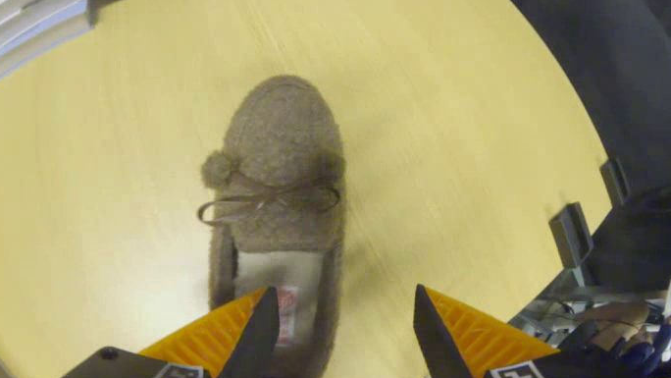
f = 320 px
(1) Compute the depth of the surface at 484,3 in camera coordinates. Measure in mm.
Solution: 390 mm
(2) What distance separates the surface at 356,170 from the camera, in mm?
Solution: 259 mm
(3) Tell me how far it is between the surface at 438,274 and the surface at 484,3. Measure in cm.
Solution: 46.6 cm
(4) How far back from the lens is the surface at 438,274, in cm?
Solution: 25.2 cm
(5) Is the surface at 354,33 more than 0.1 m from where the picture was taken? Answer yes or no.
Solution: Yes
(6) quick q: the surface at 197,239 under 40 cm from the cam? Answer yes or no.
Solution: Yes
